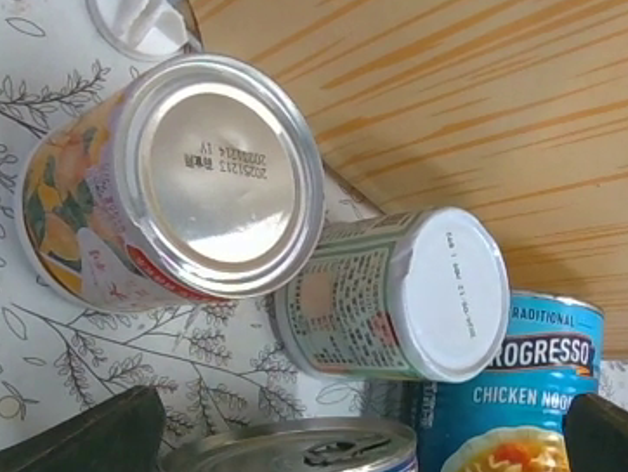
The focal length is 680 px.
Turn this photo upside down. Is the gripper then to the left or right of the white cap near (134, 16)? left
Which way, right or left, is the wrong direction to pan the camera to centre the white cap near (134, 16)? right
